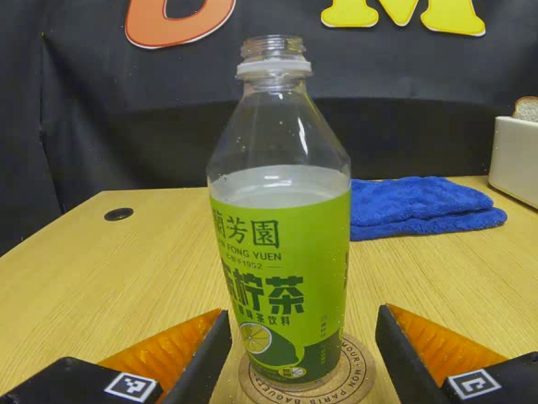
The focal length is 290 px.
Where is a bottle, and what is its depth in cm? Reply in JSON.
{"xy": [278, 167], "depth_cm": 9.6}
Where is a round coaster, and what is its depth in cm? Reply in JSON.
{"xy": [320, 398], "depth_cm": 12.3}
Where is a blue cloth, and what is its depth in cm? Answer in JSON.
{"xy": [418, 204], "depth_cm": 35.8}
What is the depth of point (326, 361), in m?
0.13
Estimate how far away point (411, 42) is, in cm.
45.0
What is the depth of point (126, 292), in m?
0.22
